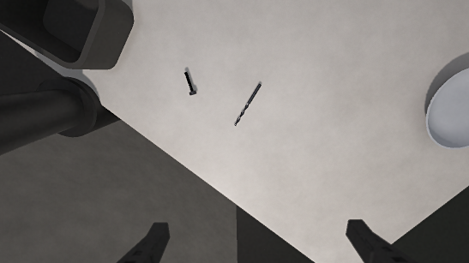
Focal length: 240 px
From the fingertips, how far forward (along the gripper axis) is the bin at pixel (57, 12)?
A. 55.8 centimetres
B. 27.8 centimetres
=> B.
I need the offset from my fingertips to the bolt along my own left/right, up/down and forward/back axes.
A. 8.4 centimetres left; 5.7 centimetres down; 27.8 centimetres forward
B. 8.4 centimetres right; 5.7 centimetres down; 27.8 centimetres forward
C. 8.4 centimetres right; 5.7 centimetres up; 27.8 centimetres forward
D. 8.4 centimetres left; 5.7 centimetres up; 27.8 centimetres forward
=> D.
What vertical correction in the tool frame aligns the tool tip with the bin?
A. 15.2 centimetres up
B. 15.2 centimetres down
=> A.
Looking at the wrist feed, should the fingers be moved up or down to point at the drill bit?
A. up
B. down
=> A.
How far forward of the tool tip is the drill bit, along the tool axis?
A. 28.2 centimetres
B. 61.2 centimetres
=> A.
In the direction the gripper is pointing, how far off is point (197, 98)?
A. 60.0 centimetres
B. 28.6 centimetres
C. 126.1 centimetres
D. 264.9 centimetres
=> B.
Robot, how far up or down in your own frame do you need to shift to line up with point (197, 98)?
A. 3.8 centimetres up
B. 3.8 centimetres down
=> A.
